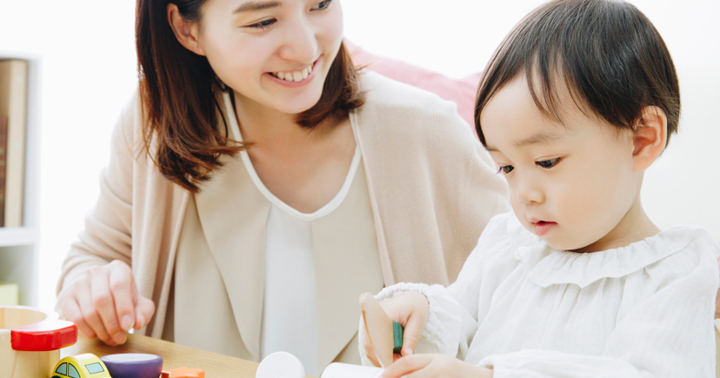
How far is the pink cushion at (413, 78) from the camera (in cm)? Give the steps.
Opposite edges: (344, 39), (473, 109)
Actual size ≈ 38.8 cm
Size in pixels = sqrt((473 - 344)^2 + (109 - 39)^2) = 147 px
Focal length ≈ 570 px
Distance from the camera = focal length * actual size / size in pixels = 570 * 38.8 / 147 = 150.4 cm
